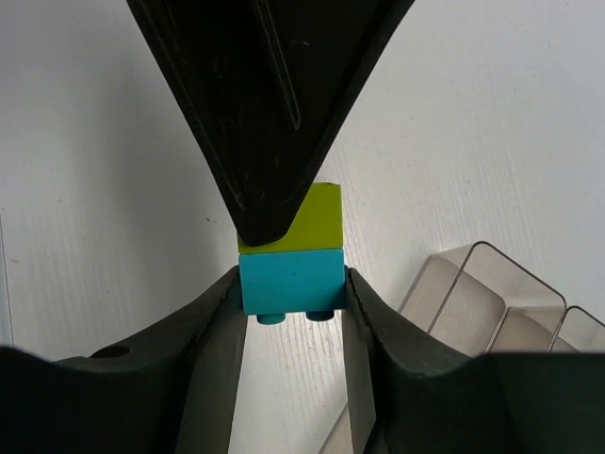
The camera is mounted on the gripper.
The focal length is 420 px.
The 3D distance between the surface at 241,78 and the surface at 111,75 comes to 0.25m.
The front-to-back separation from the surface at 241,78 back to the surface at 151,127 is 0.20m.
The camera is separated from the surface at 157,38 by 0.09m.
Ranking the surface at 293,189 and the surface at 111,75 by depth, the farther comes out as the surface at 111,75.
